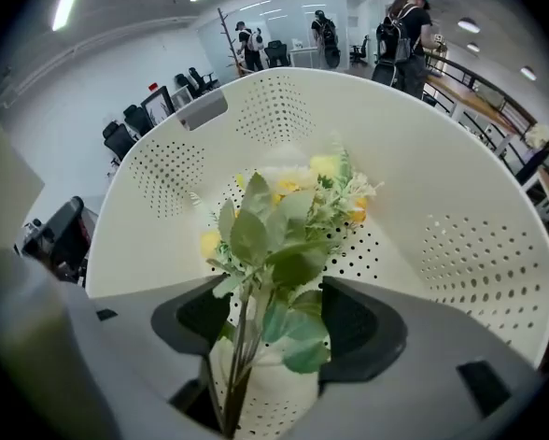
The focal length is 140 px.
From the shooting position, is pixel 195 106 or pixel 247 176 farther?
pixel 247 176

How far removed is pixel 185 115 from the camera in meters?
0.147

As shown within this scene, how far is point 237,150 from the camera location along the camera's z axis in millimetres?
222

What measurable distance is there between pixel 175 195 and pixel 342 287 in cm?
25.4

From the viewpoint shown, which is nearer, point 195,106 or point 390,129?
point 390,129

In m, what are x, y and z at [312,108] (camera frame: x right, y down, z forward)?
(0.046, -0.135, 0.140)

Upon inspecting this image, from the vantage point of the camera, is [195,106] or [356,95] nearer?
[356,95]

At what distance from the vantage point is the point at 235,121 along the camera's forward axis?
0.186 m

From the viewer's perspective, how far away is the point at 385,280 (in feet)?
0.433

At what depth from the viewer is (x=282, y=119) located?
204 mm

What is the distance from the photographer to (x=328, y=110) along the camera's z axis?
121mm

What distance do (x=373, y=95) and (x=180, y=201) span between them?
0.921ft

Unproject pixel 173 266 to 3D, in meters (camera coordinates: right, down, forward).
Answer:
(-0.117, 0.056, 0.142)

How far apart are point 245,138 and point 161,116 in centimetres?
41.6

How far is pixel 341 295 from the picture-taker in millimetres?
66

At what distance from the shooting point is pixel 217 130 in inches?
7.26

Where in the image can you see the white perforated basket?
[448, 207]

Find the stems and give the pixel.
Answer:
(235,367)

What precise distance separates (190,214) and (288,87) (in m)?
0.250
